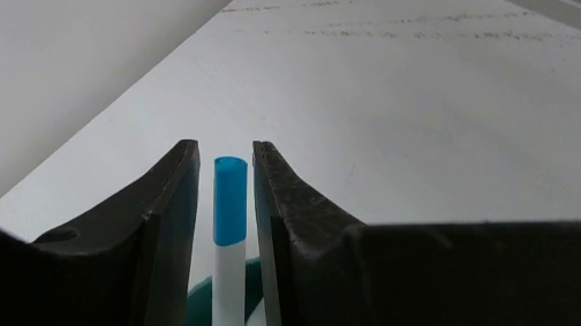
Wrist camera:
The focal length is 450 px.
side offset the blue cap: right 2 mm
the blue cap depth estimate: 154 mm
